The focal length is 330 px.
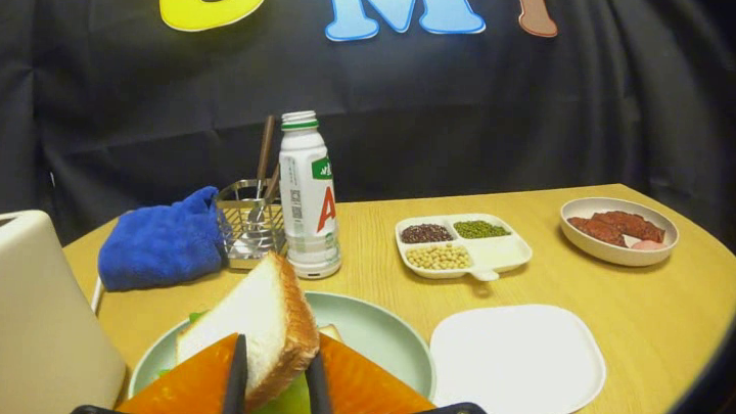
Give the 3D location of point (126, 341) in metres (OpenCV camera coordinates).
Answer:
(-0.219, 0.154, 0.233)

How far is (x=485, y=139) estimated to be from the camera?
70.0 centimetres

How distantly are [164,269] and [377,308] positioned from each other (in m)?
0.252

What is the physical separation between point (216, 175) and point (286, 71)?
317 millimetres

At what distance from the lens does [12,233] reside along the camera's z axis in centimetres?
9.4

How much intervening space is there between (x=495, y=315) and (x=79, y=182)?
102.3cm

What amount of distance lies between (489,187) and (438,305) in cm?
50.2

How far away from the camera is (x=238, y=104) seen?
0.655 m

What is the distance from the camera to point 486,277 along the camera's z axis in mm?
330

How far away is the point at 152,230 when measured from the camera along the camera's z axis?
0.366 m

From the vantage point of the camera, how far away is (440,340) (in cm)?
25.2

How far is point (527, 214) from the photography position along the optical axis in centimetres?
52.6

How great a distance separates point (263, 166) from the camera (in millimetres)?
444

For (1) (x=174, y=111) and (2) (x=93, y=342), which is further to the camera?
(1) (x=174, y=111)

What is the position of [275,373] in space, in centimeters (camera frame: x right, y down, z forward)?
(-3.0, 7.2, 10.7)

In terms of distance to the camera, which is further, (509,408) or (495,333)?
(495,333)

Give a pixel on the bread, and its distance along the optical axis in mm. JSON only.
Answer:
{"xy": [260, 326], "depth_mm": 130}

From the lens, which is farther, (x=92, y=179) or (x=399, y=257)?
(x=92, y=179)

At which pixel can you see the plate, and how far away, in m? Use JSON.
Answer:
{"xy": [380, 334], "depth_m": 0.263}
